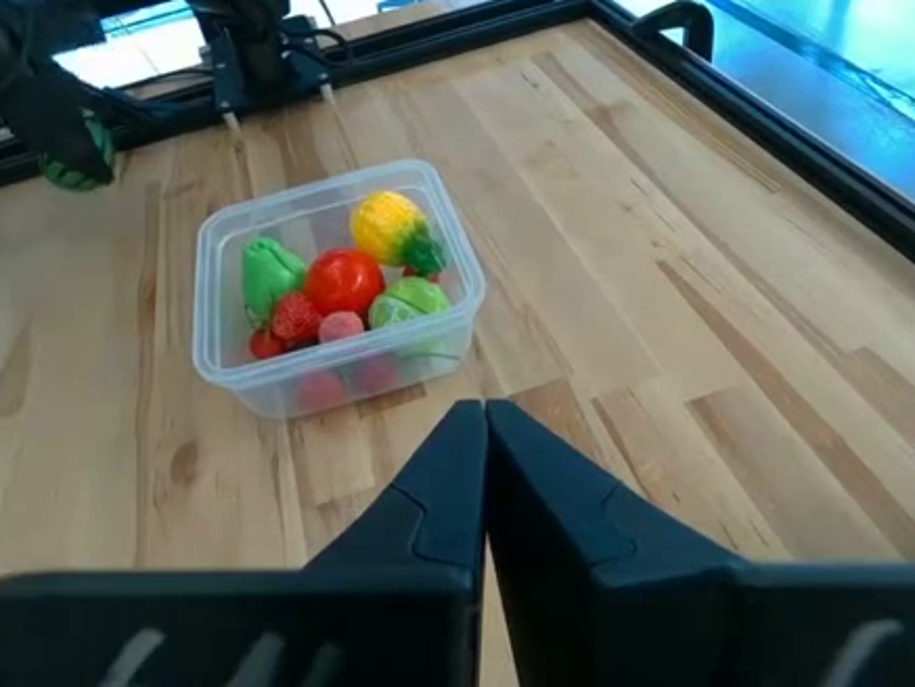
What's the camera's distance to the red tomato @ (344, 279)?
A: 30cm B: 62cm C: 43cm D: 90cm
C
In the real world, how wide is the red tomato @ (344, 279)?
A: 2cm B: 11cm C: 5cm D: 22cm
C
